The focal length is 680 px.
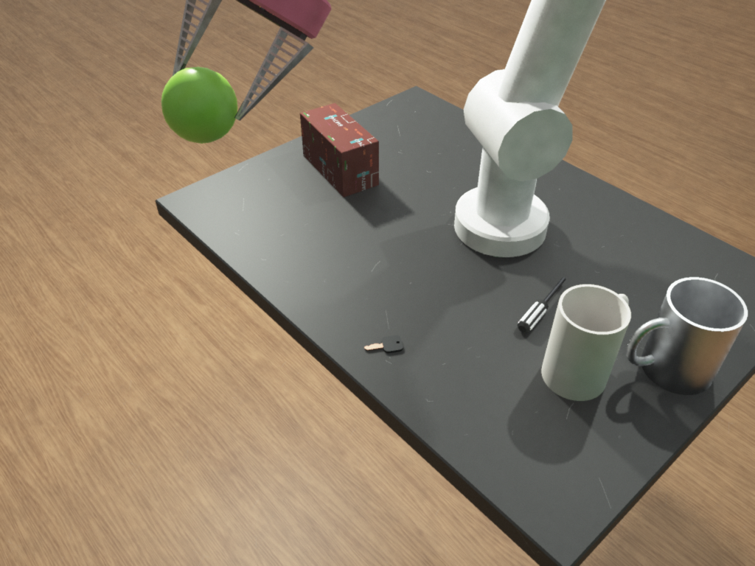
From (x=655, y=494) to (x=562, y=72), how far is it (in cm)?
125.8

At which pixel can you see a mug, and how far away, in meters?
(686, 343), 0.704 meters

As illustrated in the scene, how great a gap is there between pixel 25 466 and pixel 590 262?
1.50m

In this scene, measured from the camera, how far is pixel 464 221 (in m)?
0.92

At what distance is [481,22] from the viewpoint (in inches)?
147.29

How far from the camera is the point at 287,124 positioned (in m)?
2.94

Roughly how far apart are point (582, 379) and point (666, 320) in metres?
0.11

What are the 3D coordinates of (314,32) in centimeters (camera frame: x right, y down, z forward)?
(-6.2, -24.8, 67.5)

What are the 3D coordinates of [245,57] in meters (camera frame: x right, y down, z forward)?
(-0.660, -1.129, 3.414)

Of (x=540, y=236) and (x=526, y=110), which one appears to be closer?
(x=526, y=110)

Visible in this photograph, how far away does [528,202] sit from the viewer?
2.950ft

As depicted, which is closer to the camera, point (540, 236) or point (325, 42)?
point (540, 236)

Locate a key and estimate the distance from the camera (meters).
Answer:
(388, 345), 0.799 meters

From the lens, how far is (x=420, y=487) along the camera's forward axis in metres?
1.68

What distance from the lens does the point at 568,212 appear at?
993mm

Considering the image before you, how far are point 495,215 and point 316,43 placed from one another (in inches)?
114.92

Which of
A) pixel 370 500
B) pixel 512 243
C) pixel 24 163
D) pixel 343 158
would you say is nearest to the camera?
pixel 512 243

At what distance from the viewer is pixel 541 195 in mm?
1023

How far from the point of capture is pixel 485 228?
90.9 cm
